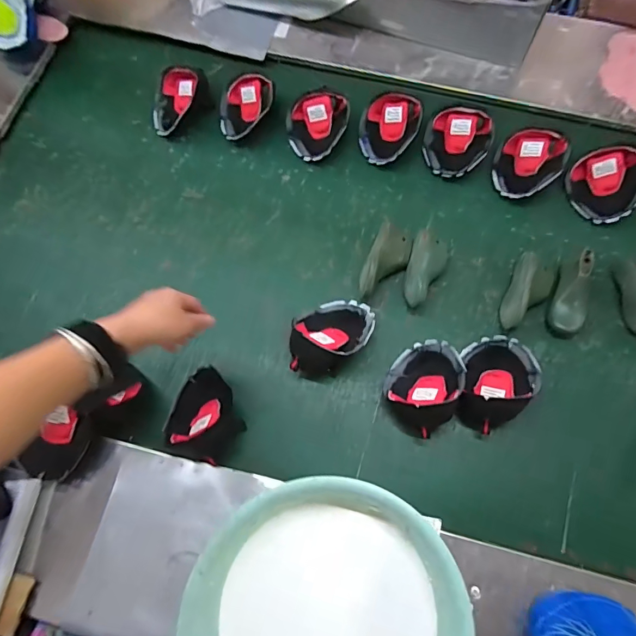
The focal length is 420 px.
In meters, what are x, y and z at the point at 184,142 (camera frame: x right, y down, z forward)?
(-0.250, -0.326, 0.845)

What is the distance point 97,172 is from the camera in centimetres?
82.7

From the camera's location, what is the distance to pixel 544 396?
622mm

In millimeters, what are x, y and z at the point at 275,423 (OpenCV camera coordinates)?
(-63, 165, 639)

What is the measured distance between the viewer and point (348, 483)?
484 millimetres

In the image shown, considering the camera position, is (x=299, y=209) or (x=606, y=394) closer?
(x=606, y=394)

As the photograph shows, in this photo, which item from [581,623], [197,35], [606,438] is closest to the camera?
[581,623]

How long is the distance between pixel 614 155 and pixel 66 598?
42.19 inches

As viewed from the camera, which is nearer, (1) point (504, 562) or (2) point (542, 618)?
(2) point (542, 618)

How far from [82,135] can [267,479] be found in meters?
0.735

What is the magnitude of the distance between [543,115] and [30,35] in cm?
97.7

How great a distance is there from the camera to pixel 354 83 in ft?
2.817

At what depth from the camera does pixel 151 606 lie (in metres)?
0.533

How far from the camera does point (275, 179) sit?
2.627 ft

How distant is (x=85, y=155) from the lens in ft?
2.763

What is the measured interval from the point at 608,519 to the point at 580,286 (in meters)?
0.351

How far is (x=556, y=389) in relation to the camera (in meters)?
0.624

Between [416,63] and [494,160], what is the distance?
25.4 centimetres

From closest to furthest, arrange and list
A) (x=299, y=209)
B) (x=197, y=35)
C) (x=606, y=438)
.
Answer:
(x=606, y=438), (x=299, y=209), (x=197, y=35)

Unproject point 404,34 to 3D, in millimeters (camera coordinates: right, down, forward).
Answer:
(173, -552, 869)

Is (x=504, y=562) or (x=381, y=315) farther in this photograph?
(x=381, y=315)

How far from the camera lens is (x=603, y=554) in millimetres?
541

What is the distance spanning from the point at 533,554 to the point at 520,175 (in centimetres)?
63.3
